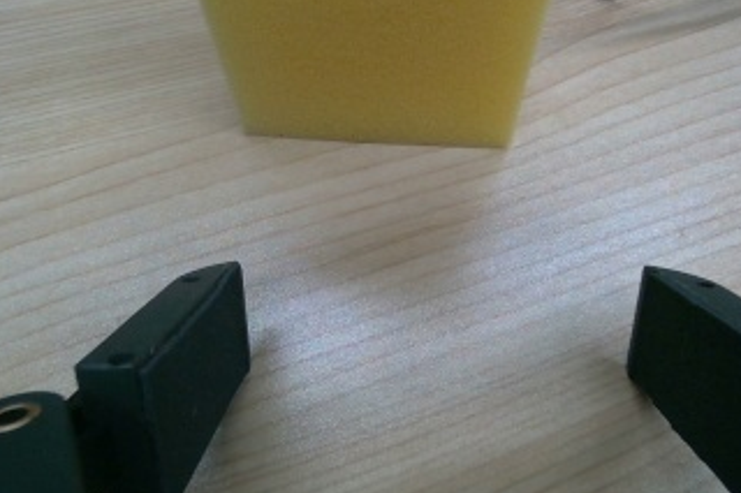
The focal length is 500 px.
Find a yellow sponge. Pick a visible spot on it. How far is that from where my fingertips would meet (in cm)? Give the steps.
Where the fingertips would meet: pixel (437, 292), depth ~ 11.2 cm
Yellow sponge: pixel (369, 63), depth ~ 10.9 cm
Ahead = object depth - fingertip depth = 10.9 - 11.2 = -0.3 cm
Right of the fingertips ~ -1.5 cm
Down from the fingertips ~ -5.0 cm
Total distance = sqrt(ahead**2 + right**2 + down**2) = sqrt((-0.3)**2 + (-1.5)**2 + (-5.0)**2) = 5.2 cm
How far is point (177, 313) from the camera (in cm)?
7.1
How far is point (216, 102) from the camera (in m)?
0.14
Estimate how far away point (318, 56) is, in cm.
10.8
